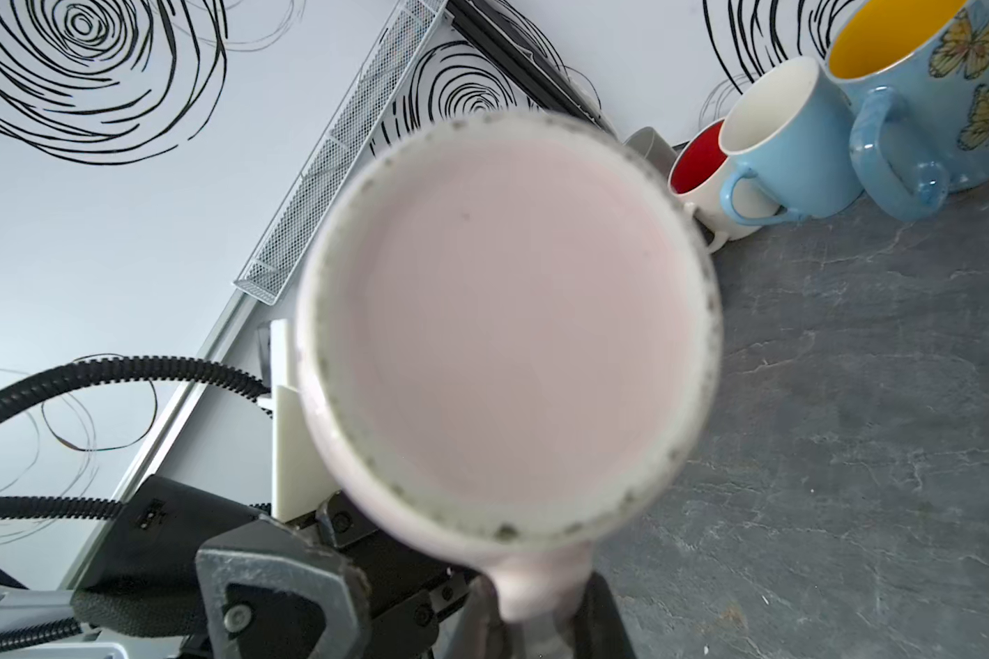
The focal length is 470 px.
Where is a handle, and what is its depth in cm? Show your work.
Pixel: (903, 203)
Edges: (861, 107), (928, 215)
Size in pixels = √((928 − 861)² + (215 − 107)²) = 127 px
Actual size ≈ 8.1 cm
Distance = focal length × actual size ÷ size in pixels = 470 × 8.1 ÷ 127 = 30.0 cm
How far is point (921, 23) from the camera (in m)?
0.300
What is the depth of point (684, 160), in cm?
48.3
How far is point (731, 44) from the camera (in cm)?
53.6
